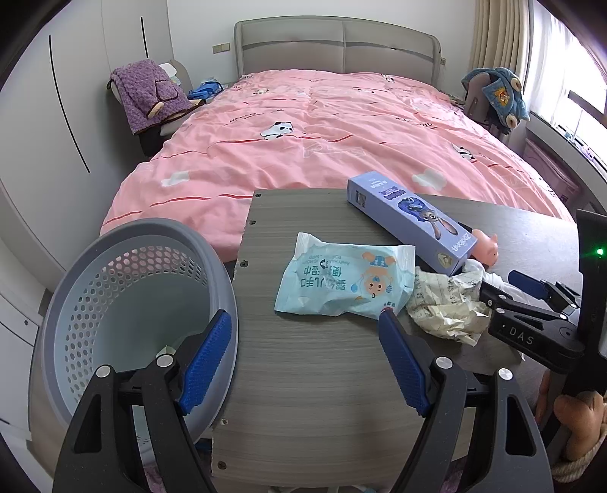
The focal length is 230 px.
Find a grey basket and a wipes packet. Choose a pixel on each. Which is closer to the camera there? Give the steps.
Grey basket: at (150, 283), depth ≈ 28.6 cm
Wipes packet: at (332, 280), depth ≈ 17.5 cm
Depths: 17.5 < 28.6
Closer to the camera: wipes packet
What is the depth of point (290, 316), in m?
0.190
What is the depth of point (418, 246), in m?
0.204
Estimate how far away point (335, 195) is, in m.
0.282
